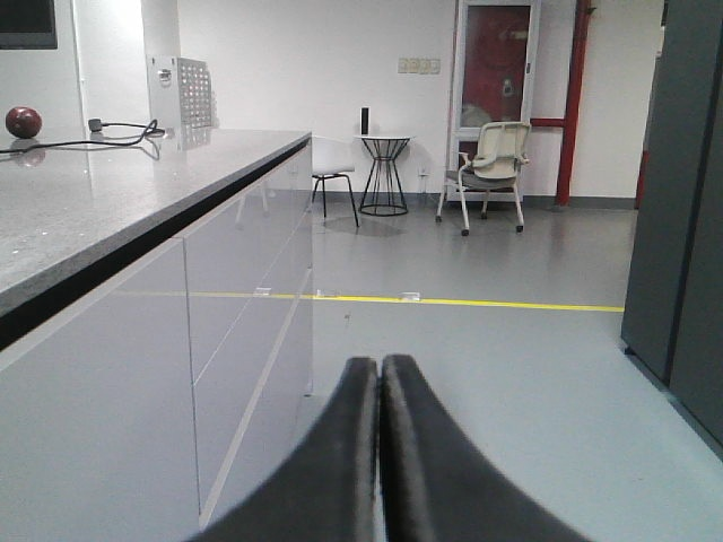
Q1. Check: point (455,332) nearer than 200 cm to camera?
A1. No.

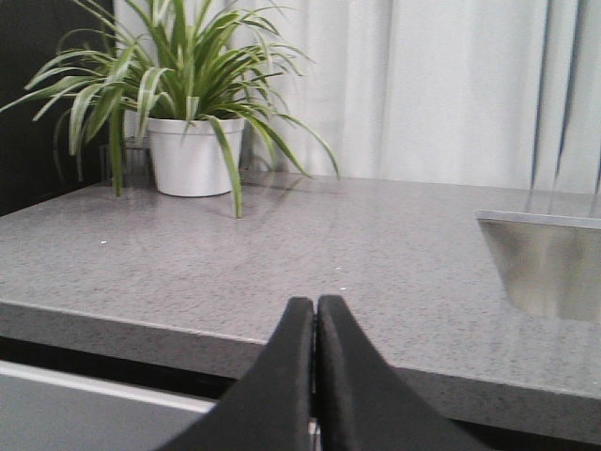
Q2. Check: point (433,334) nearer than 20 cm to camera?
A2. No.

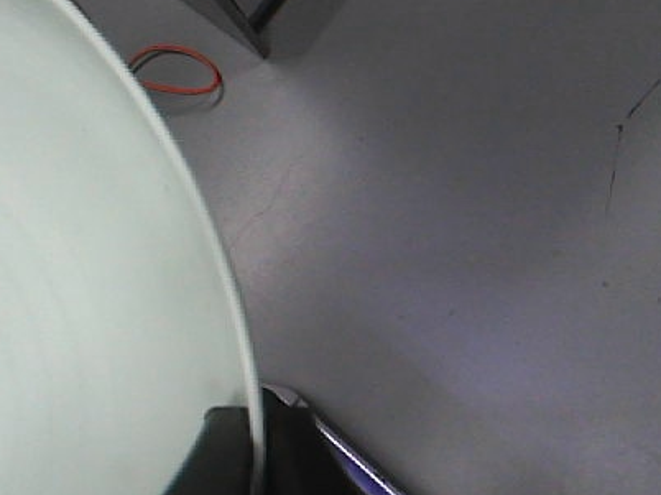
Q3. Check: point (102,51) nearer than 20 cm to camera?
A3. Yes.

